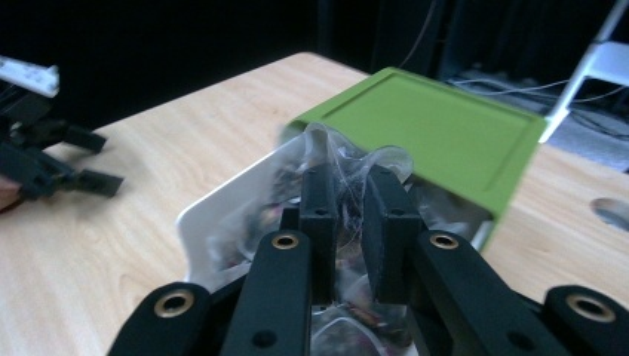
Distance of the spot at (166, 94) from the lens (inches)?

about 41.0 in

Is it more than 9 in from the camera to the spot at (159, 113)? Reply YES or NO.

YES

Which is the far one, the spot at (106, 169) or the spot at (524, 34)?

the spot at (524, 34)

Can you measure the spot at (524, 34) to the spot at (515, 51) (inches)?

about 3.7 in

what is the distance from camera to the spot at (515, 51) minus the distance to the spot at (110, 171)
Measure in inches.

about 57.7 in

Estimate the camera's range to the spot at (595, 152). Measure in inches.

about 55.0 in

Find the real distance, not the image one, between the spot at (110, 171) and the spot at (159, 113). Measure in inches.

about 5.2 in

